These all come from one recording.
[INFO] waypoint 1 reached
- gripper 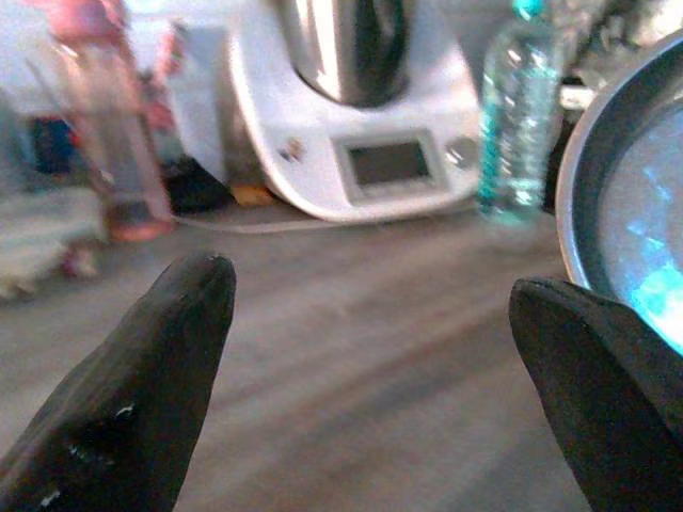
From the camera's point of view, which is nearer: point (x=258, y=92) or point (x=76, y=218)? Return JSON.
{"answer": "point (x=76, y=218)"}

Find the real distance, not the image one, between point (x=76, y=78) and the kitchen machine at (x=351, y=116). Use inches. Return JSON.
{"answer_in": 11.3}

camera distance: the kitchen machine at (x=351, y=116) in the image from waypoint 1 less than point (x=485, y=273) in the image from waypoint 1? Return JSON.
{"answer": false}

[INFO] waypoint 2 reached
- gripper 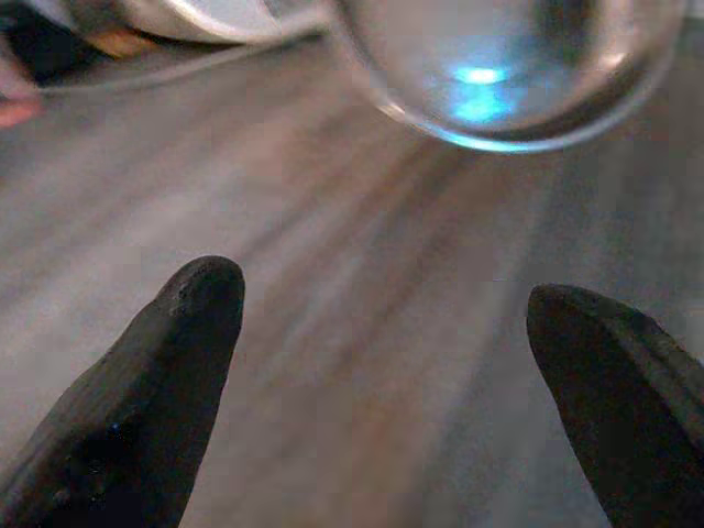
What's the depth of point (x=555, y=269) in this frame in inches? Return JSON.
{"answer_in": 7.4}

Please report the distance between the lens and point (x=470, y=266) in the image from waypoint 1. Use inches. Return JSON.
{"answer_in": 15.4}

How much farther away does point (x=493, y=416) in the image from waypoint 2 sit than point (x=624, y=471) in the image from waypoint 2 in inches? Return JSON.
{"answer_in": 3.1}

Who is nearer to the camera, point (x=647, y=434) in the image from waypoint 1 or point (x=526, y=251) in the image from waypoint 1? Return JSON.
{"answer": "point (x=647, y=434) in the image from waypoint 1"}

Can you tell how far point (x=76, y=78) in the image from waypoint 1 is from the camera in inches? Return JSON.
{"answer_in": 16.8}

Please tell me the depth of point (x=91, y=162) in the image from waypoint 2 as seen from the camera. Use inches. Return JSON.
{"answer_in": 12.0}

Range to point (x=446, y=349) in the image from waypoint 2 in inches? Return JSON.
{"answer_in": 6.6}

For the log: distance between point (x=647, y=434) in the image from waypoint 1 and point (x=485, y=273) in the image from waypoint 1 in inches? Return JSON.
{"answer_in": 12.9}

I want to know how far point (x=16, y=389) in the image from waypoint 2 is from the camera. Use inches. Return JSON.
{"answer_in": 7.1}

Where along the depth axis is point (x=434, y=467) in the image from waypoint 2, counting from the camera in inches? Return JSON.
{"answer_in": 5.5}

